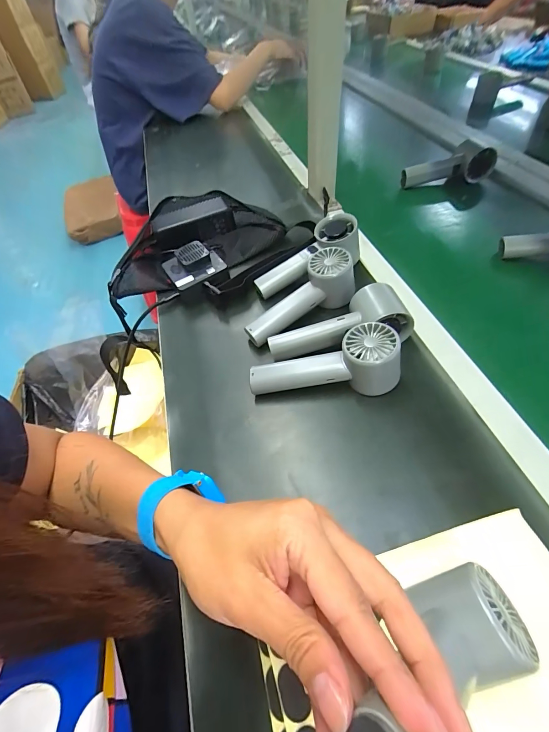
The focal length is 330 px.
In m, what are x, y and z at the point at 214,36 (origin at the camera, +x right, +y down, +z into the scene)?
(-0.353, -1.923, 1.953)

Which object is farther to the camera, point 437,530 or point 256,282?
point 256,282

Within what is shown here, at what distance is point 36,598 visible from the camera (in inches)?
6.23

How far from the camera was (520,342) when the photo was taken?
1.834 feet

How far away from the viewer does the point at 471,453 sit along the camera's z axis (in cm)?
29.8

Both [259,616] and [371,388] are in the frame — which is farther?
[371,388]

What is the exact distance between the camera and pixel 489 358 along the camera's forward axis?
1.995 ft

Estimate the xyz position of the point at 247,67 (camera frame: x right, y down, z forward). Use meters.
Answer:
(-0.082, -0.900, 1.008)

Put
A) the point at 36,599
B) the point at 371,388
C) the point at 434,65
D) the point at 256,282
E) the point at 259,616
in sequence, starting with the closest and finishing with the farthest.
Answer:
the point at 259,616 → the point at 36,599 → the point at 371,388 → the point at 256,282 → the point at 434,65

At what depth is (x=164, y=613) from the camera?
1.045 feet

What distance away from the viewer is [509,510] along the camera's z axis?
0.267 meters

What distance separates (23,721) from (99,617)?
4.3 cm

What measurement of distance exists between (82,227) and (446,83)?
1968 millimetres

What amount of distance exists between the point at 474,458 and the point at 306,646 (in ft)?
0.765

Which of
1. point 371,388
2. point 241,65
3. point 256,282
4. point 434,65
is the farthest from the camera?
point 434,65

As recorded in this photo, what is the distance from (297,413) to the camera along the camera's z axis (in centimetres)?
36.1

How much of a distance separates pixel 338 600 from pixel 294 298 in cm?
33.5

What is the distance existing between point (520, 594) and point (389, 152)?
3.446ft

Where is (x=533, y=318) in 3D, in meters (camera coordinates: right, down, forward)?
(0.404, -0.074, 0.521)

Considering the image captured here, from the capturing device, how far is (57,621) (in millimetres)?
167

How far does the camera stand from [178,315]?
481mm

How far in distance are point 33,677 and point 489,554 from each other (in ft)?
0.964

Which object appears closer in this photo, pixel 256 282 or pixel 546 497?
pixel 546 497
